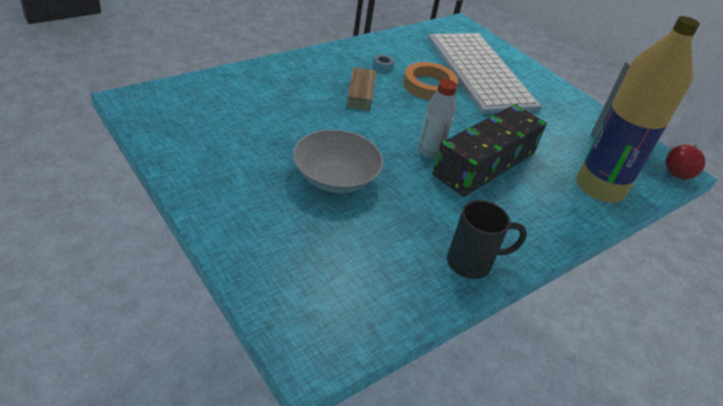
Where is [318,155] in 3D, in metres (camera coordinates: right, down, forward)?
(-0.071, -0.079, 1.003)

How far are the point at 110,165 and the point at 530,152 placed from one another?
162.8 centimetres

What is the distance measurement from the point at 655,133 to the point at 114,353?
4.656ft

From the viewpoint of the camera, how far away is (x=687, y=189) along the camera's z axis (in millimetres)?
1093

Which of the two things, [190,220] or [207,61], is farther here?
[207,61]

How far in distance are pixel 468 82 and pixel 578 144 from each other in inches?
9.97

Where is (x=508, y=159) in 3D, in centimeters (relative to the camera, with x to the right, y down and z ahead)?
(25.0, -7.4, 103.6)

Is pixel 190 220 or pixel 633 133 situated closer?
pixel 190 220

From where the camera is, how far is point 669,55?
87.2cm

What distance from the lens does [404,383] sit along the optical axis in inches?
66.73

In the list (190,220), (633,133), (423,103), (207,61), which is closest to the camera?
(190,220)

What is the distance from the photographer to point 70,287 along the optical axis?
1.774m

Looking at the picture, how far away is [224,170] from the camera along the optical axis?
96.3cm

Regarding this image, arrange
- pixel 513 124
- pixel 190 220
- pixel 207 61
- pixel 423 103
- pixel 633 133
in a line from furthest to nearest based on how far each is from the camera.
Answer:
pixel 207 61, pixel 423 103, pixel 513 124, pixel 633 133, pixel 190 220

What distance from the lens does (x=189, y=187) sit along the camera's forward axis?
924mm

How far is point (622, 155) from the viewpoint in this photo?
3.188 ft

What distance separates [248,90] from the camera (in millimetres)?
1137

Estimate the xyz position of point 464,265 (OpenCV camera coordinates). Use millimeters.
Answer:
(144, 88, 852)

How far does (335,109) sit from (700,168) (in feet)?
2.161

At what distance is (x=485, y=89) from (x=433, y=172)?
0.298m

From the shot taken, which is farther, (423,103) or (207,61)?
(207,61)

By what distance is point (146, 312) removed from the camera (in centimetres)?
174.7

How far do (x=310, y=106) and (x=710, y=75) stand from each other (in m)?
2.122
